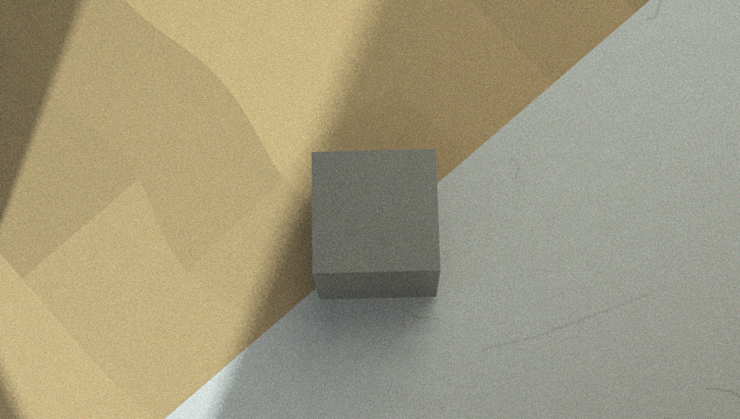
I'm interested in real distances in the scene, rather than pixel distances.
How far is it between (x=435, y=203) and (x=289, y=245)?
0.064 metres

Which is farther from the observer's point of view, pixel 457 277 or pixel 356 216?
pixel 457 277

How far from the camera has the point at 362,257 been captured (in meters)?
0.408

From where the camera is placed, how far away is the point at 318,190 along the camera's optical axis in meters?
0.414

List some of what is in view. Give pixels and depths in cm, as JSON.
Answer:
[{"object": "block", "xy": [375, 223], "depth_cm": 41.1}]

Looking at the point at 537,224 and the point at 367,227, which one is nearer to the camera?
the point at 367,227

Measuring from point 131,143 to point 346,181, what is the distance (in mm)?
92

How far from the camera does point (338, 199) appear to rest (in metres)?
0.413

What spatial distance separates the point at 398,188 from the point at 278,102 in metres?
0.074

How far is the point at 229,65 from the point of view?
470 mm

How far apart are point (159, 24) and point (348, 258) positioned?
12.8cm

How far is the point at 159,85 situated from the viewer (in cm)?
46.8

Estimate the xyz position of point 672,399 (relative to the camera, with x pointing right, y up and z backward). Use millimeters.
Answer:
(102, -64, -434)

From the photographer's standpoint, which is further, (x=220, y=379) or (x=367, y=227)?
(x=220, y=379)

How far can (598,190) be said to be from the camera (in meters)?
0.455

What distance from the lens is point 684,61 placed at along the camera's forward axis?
0.467 metres

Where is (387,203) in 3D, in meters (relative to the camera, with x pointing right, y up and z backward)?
(0.005, 0.002, -0.413)

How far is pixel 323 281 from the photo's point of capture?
0.418m
